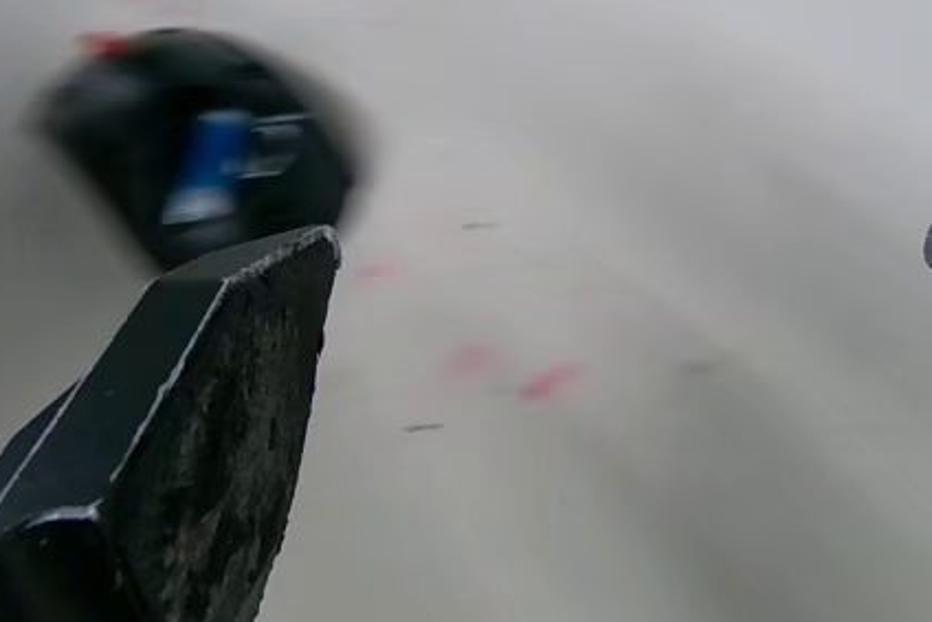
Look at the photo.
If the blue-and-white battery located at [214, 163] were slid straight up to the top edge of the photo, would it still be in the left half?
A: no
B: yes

B

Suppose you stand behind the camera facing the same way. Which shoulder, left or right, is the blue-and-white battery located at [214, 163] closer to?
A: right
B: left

B

